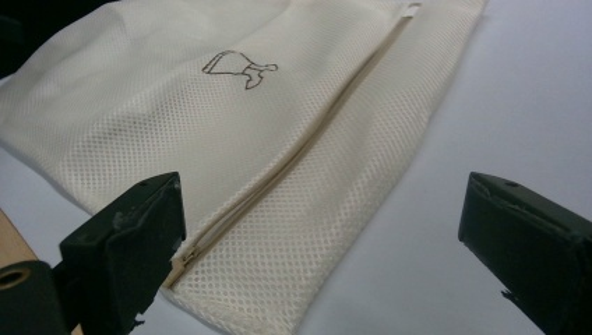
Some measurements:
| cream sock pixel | no cream sock visible |
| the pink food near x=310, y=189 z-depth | not in the image |
| depth at the spot at x=46, y=246 | 0.220 m |
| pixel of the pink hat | not found |
| depth to the spot at x=109, y=173 | 0.242 m |
